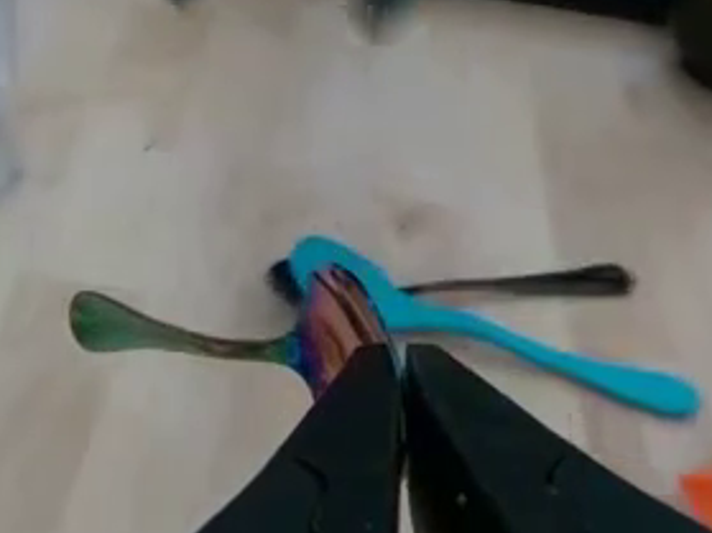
Input: Of the dark-handled utensil located at (562,281) and the spot at pixel (519,531), which has the smaller depth? (Use "None" if it's out of view.)
Output: The spot at pixel (519,531).
Input: Work out how far the spot at pixel (557,320) is from the spot at pixel (100,161). No need to be exact.
Output: Approximately 22 cm.
